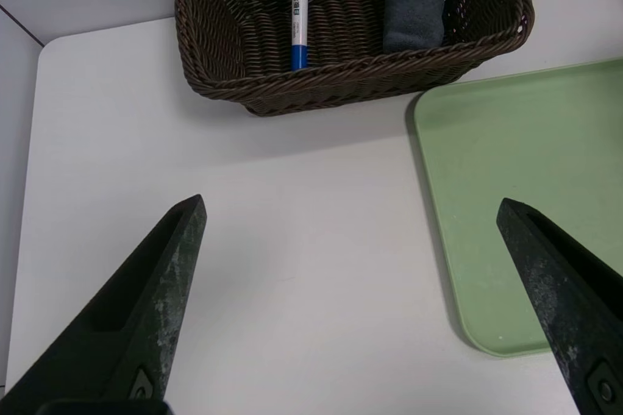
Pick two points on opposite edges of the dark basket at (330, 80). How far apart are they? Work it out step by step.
Actual span ≈ 26.1 cm
Edge pixels: (181, 58), (491, 58)
Apparent span = 491 − 181 = 310 px
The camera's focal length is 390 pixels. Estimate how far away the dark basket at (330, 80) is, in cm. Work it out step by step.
Distance = focal length × actual span ÷ apparent span = 390 × 26.1 ÷ 310 = 32.8 cm
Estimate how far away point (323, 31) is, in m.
0.440
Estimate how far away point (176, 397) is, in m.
0.349
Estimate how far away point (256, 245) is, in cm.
38.6
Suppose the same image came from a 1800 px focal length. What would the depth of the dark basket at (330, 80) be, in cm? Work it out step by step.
Distance = focal length × actual span ÷ apparent span = 1800 × 26.1 ÷ 310 = 151.5 cm
